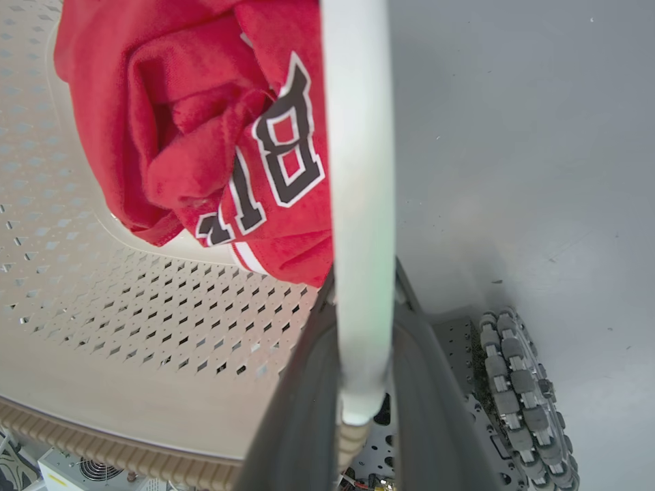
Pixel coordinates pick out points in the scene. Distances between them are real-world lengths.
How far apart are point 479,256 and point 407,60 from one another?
28.0cm

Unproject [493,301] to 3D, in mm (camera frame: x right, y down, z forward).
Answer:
(252, 86, 487)

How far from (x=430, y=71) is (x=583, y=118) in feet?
0.610

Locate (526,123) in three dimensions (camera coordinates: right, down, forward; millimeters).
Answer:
(237, -147, 374)

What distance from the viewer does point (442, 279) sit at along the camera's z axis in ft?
1.637

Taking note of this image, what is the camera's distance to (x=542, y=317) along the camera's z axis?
47.1cm

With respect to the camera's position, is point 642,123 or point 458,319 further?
point 458,319

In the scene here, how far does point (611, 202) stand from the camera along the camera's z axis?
37.7 centimetres

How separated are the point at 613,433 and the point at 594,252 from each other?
1.181 feet

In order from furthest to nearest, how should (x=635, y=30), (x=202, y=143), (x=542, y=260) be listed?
(x=542, y=260), (x=635, y=30), (x=202, y=143)

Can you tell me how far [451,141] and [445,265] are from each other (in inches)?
7.15

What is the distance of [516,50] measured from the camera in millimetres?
346

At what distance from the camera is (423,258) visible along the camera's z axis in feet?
1.622

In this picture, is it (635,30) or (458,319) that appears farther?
(458,319)

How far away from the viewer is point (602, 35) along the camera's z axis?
31.3 cm

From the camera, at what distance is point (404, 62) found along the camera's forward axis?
39.2 centimetres

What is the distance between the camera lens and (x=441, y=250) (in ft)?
1.574

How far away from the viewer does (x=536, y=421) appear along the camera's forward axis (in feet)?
1.002

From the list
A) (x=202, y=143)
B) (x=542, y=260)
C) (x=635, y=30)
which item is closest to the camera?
(x=202, y=143)

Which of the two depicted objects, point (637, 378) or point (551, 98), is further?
point (637, 378)

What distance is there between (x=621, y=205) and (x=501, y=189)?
5.76 inches

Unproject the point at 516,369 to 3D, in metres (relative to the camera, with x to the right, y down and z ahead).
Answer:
(0.205, 0.136, 0.346)

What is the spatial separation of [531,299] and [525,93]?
285 mm
